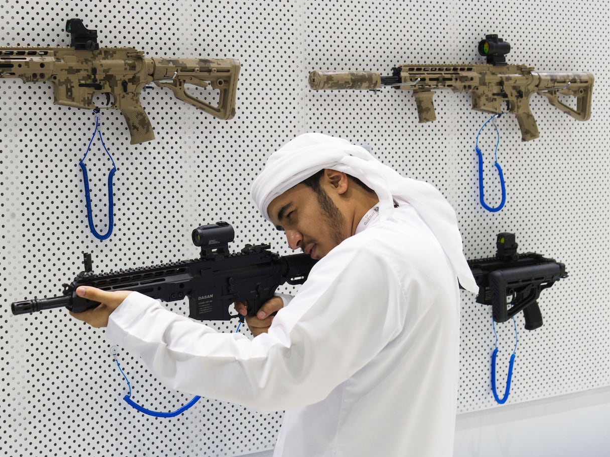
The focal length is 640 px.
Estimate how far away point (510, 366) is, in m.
2.551
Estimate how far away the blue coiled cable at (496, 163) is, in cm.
248.8
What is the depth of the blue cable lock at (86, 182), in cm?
189.7
